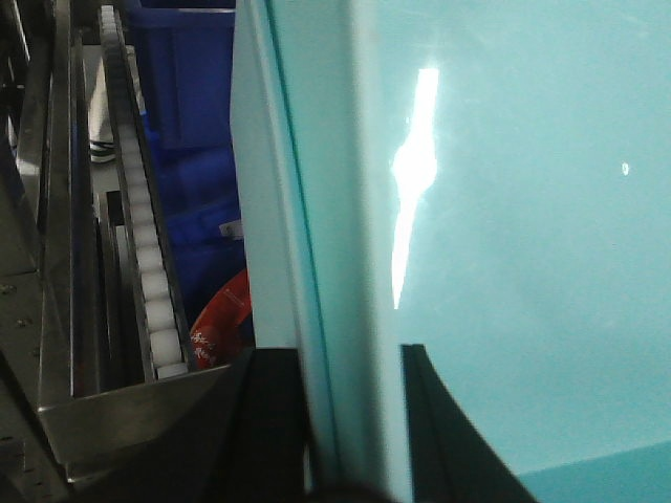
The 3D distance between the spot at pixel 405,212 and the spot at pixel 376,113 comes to 10.1 cm.
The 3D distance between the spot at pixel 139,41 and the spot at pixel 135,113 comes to 10.5 cm.
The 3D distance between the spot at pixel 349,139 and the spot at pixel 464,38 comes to 12.0 cm.
